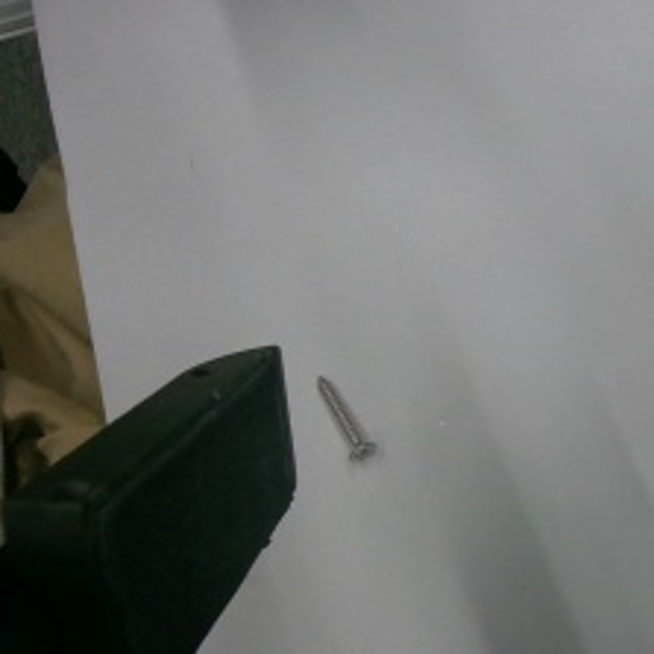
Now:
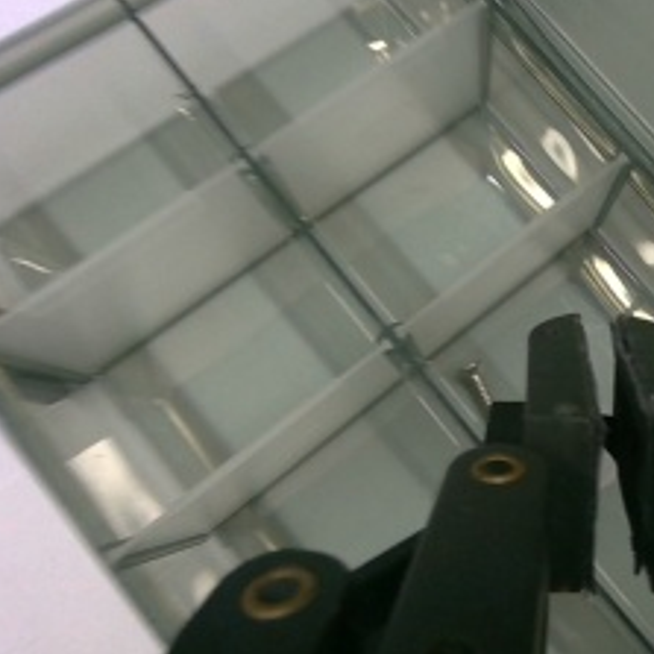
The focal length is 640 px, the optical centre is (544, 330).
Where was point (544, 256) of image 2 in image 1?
out of view
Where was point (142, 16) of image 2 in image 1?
out of view
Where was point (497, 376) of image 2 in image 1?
out of view
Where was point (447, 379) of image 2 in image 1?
out of view
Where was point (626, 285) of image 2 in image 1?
out of view
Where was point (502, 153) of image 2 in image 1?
out of view
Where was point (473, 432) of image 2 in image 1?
out of view
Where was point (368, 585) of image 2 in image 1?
on the gripper
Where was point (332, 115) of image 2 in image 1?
out of view
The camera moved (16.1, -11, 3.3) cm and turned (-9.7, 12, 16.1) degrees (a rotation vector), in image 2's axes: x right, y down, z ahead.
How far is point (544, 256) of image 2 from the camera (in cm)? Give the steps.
Same point in image 1: out of view, so can't triangulate
Depth ≈ 16.4 cm
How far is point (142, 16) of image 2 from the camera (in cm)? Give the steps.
Same point in image 1: out of view, so can't triangulate
Depth ≈ 13.7 cm
